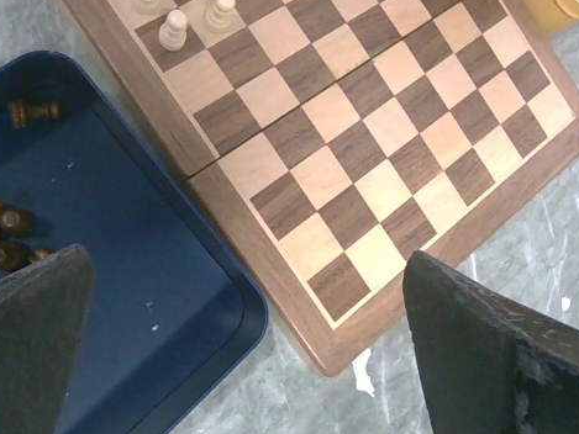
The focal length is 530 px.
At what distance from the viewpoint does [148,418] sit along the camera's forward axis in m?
0.296

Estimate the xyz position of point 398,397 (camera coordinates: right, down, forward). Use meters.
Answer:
(0.071, 0.119, 0.359)

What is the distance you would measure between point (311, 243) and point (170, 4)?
0.165 metres

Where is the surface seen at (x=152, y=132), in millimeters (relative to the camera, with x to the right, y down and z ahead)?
(-78, -48, 299)

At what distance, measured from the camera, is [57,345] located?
4.85 inches

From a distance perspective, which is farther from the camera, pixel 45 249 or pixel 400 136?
pixel 400 136

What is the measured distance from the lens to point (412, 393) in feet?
1.190

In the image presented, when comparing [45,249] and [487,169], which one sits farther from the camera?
[487,169]

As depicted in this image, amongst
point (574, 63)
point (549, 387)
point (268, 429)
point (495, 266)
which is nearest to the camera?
point (549, 387)

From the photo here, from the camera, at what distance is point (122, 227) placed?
0.306 metres

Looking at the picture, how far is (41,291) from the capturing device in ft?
0.374

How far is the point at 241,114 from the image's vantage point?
0.315 metres

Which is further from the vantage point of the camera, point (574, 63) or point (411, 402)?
point (574, 63)

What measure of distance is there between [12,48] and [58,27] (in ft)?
0.096

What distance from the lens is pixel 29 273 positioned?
4.47 inches

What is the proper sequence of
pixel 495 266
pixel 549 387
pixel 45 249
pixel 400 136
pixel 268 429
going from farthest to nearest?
1. pixel 495 266
2. pixel 400 136
3. pixel 268 429
4. pixel 45 249
5. pixel 549 387

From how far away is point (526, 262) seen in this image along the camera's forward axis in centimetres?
40.6

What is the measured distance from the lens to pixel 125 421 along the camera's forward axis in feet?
0.976

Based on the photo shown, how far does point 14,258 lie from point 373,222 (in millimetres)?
207

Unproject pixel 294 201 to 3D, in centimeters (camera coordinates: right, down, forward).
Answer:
(0.3, -1.0, 32.1)

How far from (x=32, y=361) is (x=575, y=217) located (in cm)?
42.3

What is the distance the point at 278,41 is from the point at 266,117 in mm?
51

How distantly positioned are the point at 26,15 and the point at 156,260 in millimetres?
165
